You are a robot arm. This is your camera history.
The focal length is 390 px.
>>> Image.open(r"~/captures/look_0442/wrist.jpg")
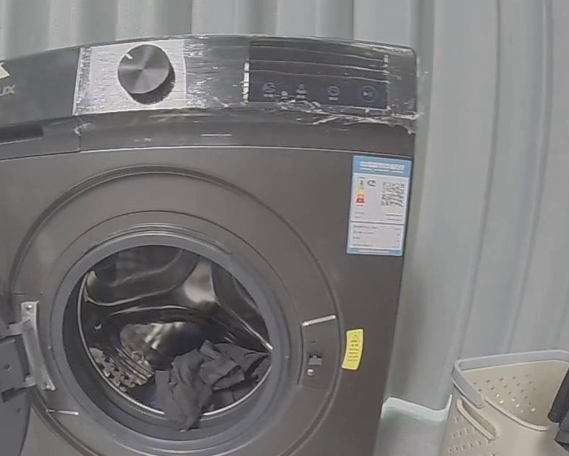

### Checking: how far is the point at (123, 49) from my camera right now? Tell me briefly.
The depth is 41.0 centimetres.

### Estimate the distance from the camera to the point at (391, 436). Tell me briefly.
98.1 centimetres from the camera.

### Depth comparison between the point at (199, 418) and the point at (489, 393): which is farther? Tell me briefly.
The point at (489, 393).

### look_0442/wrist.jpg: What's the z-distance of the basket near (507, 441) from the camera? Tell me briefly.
I'd say 52.4 centimetres.

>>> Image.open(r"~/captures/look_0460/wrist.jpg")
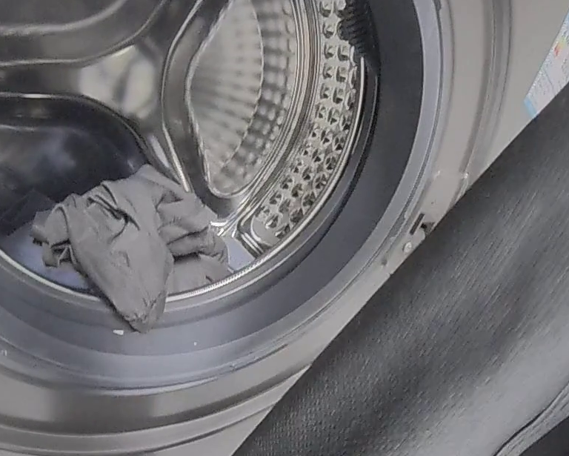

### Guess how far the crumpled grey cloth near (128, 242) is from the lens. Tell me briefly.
It's 27.2 centimetres away.

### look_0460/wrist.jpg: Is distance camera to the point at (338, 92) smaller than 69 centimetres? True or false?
True.

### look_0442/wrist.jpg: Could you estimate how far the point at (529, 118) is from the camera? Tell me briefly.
Around 97.4 centimetres.

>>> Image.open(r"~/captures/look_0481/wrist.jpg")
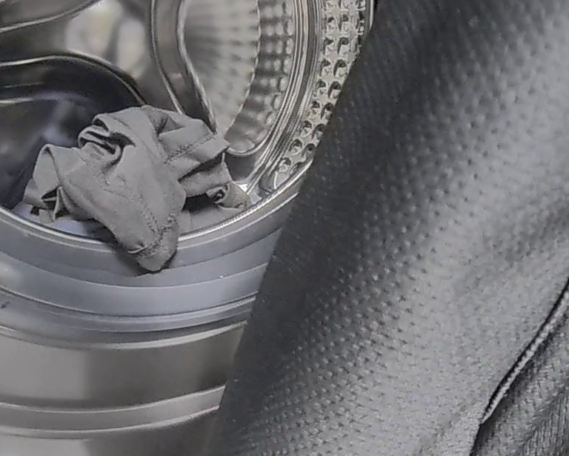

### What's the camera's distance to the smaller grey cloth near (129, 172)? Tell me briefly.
Close to 22.3 centimetres.

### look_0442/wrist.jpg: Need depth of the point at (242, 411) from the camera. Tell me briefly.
It's about 52.2 centimetres away.

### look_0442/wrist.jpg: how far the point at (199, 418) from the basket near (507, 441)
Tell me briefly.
Around 51.9 centimetres, point to point.

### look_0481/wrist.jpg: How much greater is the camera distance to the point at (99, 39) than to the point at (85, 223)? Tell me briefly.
The point at (99, 39) sits 12.7 centimetres further back.

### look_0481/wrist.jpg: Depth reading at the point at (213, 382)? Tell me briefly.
Looks like 22.6 centimetres.

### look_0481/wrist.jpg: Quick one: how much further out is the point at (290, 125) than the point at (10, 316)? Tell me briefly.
Roughly 38.5 centimetres farther from the camera.

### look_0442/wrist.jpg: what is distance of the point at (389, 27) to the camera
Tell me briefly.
94.4 centimetres, roughly.

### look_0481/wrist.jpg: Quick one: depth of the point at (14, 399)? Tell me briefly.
Its depth is about 15.7 centimetres.

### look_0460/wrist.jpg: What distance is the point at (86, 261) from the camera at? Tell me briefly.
I'd say 26.2 centimetres.

